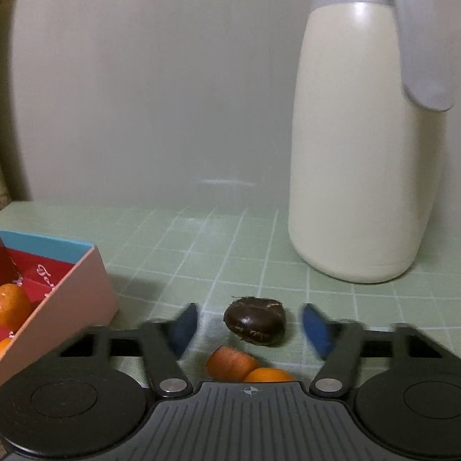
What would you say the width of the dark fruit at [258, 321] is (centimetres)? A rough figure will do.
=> 4 cm
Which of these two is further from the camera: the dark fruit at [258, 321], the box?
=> the box
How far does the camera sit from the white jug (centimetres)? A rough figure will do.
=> 12 cm
